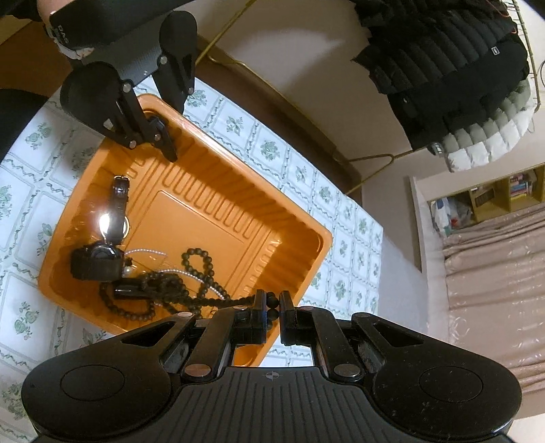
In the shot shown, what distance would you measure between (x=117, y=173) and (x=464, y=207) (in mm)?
2099

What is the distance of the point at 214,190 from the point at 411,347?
23.4 centimetres

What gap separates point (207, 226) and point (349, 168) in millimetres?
1580

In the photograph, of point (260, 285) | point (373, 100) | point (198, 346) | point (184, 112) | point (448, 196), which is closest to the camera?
point (198, 346)

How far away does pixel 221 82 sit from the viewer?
1149mm

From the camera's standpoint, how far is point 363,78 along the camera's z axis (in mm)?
1049

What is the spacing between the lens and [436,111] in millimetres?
641

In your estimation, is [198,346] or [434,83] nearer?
[198,346]

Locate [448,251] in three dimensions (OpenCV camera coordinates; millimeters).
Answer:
(1362, 124, 1622)

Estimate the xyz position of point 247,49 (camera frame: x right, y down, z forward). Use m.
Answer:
(-0.126, -0.963, 1.059)

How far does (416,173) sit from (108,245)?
1.646m

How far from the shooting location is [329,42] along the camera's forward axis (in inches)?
36.70

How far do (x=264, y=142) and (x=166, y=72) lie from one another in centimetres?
28.4

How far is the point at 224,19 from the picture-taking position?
0.909m

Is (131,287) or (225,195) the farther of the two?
(225,195)

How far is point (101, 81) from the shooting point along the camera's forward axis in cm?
10.8

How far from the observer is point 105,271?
183 millimetres

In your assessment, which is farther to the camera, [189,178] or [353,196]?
[353,196]

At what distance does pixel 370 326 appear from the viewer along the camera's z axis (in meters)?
0.078

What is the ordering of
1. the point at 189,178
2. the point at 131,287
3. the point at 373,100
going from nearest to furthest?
the point at 131,287
the point at 189,178
the point at 373,100

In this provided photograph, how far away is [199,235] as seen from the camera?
259 mm

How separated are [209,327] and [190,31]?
0.196 meters

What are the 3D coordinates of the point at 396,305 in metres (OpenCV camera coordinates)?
(0.380, 0.212, 0.689)
